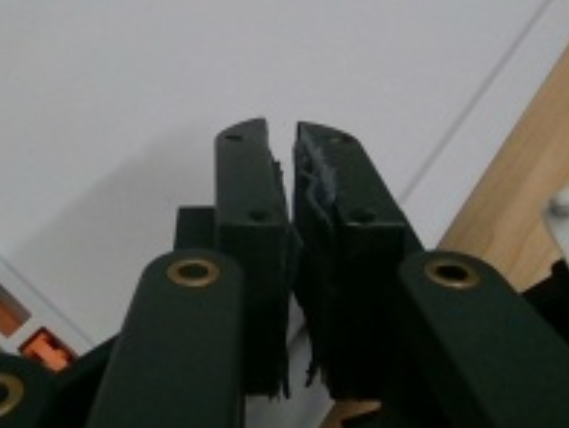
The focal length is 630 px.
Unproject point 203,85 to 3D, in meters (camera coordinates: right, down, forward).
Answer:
(-0.016, -0.026, 0.123)

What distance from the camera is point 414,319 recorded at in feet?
0.23

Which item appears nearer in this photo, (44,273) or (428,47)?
(44,273)

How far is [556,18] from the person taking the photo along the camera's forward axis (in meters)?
0.16

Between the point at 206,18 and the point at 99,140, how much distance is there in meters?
0.04

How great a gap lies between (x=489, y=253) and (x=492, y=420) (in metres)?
0.29

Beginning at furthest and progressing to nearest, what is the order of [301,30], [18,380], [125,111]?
[301,30] → [125,111] → [18,380]

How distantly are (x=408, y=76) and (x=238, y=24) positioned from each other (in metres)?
0.04

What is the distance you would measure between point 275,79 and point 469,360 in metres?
0.08

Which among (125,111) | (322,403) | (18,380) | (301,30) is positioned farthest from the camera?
(301,30)

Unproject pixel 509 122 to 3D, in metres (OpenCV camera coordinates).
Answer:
(0.047, -0.019, 0.136)

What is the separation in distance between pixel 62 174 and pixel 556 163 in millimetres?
338

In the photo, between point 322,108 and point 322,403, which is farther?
point 322,108

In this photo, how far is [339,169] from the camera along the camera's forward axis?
3.52 inches

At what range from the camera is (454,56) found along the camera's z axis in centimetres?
14.5

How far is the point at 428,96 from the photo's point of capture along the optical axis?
0.14 metres

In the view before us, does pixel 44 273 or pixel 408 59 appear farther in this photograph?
pixel 408 59

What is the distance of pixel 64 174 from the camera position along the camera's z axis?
0.346 ft

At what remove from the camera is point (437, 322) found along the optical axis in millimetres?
67

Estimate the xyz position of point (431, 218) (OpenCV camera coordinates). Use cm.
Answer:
(2.7, 0.1, 11.9)

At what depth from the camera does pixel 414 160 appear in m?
0.13

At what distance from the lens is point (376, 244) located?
0.08 m

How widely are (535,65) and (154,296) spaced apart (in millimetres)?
115
